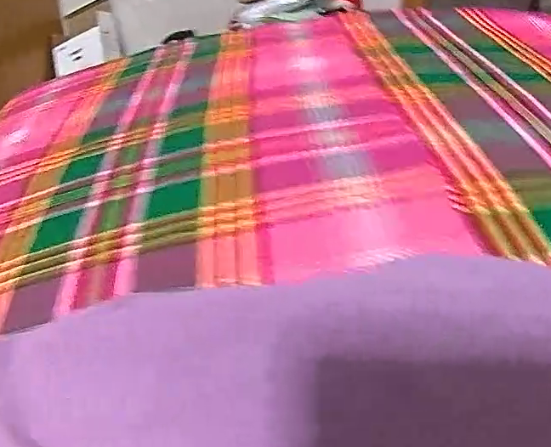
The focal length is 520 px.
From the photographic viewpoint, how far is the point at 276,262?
0.782 feet

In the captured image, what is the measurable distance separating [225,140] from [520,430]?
270 mm

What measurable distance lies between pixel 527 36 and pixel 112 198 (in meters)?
0.45

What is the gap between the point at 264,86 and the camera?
0.43 m

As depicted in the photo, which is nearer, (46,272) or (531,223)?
(531,223)

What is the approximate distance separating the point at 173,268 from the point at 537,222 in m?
0.18

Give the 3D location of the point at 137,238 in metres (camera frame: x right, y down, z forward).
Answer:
(-0.075, 0.005, 0.277)

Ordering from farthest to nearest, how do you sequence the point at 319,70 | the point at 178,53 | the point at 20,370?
the point at 178,53, the point at 319,70, the point at 20,370

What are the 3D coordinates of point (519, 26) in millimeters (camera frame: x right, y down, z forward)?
(258, -240, 527)

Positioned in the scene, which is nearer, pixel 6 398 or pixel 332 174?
pixel 6 398

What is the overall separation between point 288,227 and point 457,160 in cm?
10.8

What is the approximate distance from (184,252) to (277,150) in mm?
102

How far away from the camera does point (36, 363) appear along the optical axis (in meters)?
0.18

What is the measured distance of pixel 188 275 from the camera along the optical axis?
242mm

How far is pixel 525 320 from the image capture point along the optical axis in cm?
16.1

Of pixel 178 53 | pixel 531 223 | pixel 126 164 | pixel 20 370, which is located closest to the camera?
pixel 20 370

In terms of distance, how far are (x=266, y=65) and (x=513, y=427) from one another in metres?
0.41

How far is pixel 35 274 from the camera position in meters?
0.27

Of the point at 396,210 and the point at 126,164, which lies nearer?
the point at 396,210

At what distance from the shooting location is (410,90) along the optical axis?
382 millimetres

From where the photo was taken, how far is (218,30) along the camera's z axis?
1395mm

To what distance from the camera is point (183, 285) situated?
0.24 m

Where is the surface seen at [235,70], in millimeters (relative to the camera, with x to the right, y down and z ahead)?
(-42, -143, 476)
